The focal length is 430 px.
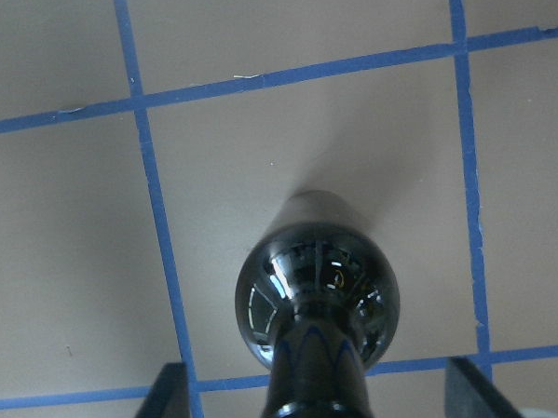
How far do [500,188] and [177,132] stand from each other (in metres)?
0.248

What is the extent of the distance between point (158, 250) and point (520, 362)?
301 mm

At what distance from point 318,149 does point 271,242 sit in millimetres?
157

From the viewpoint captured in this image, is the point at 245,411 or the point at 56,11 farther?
the point at 245,411

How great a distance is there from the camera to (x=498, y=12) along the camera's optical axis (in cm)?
29.8

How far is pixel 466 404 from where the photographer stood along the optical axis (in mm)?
129

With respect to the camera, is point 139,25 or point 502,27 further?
point 139,25

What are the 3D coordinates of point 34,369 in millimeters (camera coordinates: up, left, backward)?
(-142, 216, -382)

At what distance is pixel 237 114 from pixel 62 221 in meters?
0.170

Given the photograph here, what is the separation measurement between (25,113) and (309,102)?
0.227 m

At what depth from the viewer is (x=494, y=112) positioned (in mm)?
308

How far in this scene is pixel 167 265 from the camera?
0.354m

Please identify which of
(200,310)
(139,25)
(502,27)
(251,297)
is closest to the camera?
(251,297)

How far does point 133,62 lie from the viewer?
33.0 centimetres

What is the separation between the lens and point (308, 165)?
329 millimetres

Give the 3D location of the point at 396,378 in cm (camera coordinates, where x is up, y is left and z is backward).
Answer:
(-13.8, -9.5, -34.8)

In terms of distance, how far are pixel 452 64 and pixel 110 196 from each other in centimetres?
28.0

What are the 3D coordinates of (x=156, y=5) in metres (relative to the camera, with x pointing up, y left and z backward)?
(0.152, 0.091, -0.322)

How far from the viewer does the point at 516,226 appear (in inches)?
12.58

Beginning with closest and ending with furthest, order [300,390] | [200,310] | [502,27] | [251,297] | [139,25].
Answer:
1. [300,390]
2. [251,297]
3. [502,27]
4. [139,25]
5. [200,310]

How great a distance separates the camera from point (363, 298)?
0.170m

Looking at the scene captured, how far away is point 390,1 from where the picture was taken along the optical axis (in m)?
0.304

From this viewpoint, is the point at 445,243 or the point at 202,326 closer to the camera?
the point at 445,243
